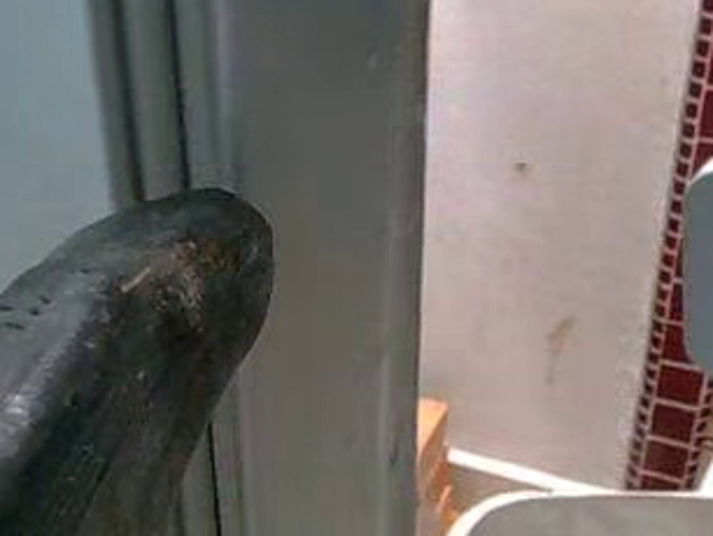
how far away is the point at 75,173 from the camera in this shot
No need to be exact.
Looking through the camera, the point at 75,173 is about 11 cm away.
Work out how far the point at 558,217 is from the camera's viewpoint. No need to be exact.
From the lens, the point at 558,217 is about 93 cm away.
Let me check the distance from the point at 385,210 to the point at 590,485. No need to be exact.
The vector from the point at 385,210 to the point at 590,485 has a length of 102 cm.
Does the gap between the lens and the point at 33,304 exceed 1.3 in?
yes
